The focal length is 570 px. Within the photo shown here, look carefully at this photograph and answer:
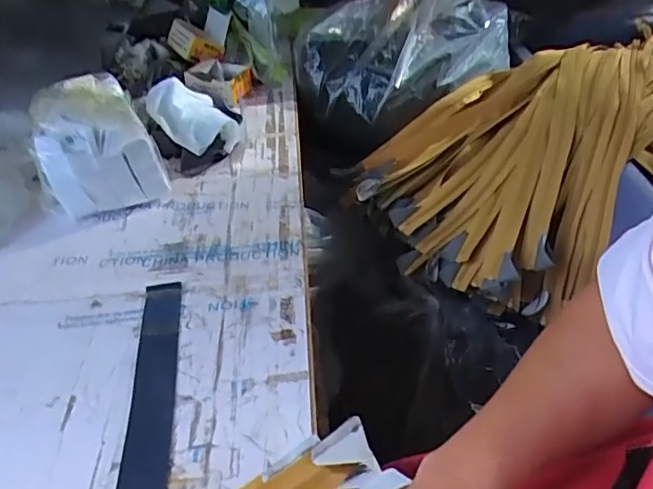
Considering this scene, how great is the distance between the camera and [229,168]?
769mm

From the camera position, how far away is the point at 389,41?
91.9 centimetres

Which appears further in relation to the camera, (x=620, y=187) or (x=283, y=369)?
(x=620, y=187)

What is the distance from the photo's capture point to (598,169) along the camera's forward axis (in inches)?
30.80

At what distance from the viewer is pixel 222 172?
759mm

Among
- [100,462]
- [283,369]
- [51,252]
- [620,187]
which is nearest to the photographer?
[100,462]

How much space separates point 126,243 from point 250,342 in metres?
0.222

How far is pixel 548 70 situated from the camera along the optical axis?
874mm

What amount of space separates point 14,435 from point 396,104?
714 mm

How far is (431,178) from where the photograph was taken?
883 millimetres

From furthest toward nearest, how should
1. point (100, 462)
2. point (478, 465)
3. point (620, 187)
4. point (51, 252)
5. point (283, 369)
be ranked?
1. point (620, 187)
2. point (51, 252)
3. point (283, 369)
4. point (100, 462)
5. point (478, 465)

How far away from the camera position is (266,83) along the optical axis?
0.958 metres

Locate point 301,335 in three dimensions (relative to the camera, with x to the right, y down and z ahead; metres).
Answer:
(-0.024, 0.088, 0.546)

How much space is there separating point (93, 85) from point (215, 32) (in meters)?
0.334

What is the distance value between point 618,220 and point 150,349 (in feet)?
2.070

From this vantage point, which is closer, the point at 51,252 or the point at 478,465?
the point at 478,465

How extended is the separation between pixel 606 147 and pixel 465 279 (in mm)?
273

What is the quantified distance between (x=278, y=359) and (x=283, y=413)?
59mm

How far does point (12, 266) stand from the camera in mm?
647

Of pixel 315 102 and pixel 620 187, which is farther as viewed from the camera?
pixel 315 102

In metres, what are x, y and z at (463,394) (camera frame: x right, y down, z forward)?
(0.193, 0.212, 0.799)

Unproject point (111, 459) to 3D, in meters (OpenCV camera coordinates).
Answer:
(-0.174, 0.174, 0.458)

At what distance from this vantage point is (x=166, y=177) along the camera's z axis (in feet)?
2.378
